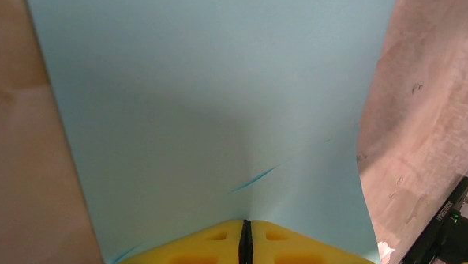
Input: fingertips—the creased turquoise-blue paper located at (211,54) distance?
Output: 0.057 metres
